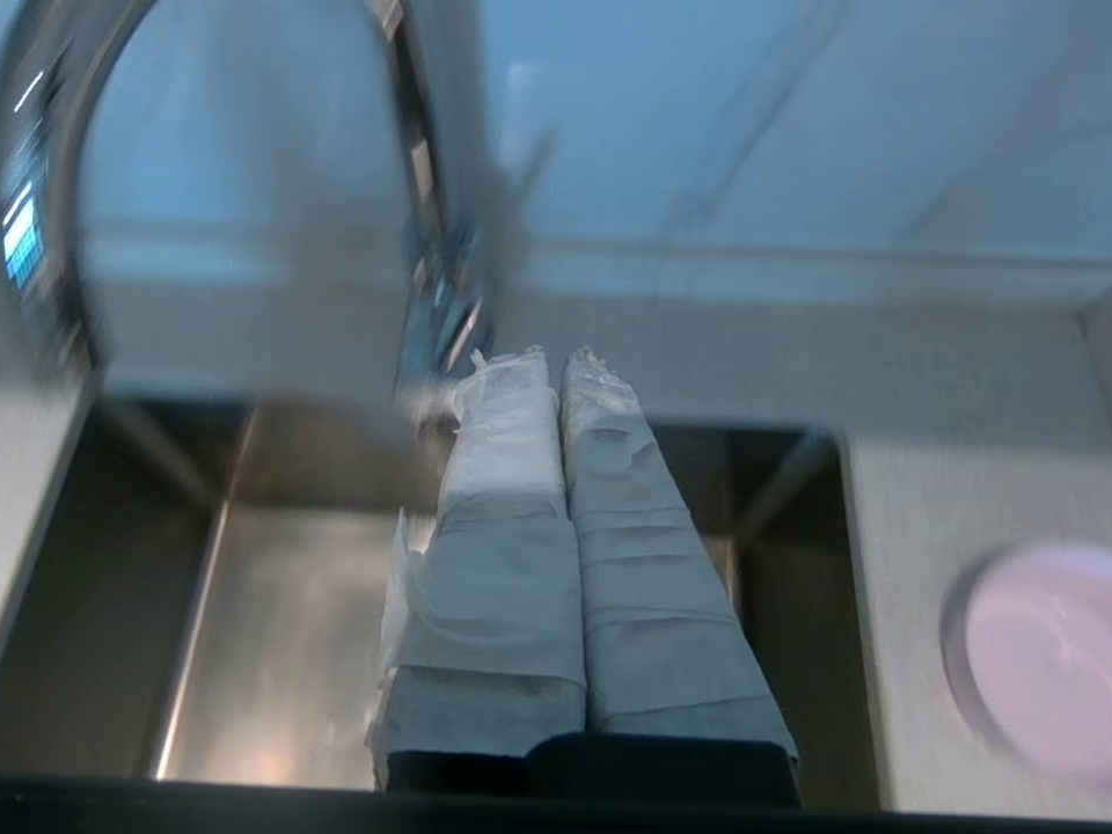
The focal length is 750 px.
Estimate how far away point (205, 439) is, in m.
0.57
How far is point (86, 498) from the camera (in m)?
0.52
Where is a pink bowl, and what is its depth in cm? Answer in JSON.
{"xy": [1080, 644], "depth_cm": 40.0}
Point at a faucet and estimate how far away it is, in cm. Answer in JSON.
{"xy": [71, 33], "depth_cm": 18.4}
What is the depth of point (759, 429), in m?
0.48
